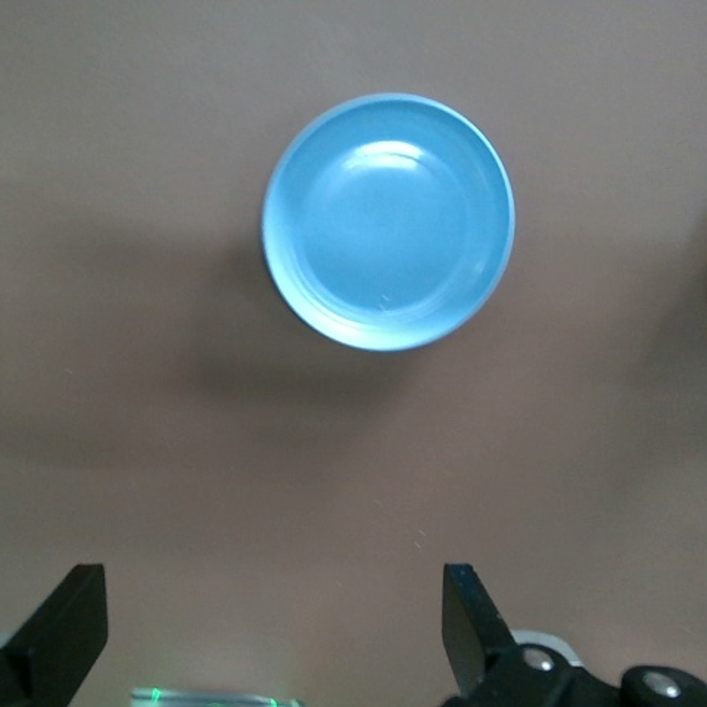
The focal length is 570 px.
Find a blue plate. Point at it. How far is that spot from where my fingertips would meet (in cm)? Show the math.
Where the fingertips would meet: pixel (277, 575), depth ≈ 16.4 cm
Blue plate: pixel (388, 217), depth ≈ 46.7 cm
Ahead = object depth − fingertip depth = 46.7 − 16.4 = 30.3 cm
Right of the fingertips ≈ 7.2 cm
Down from the fingertips ≈ -17.9 cm
Total distance = √(ahead² + right² + down²) = √(30.3² + 7.2² + (-17.9)²) = 35.9 cm
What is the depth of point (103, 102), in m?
0.431
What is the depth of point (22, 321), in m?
0.487
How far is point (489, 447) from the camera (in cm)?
55.6
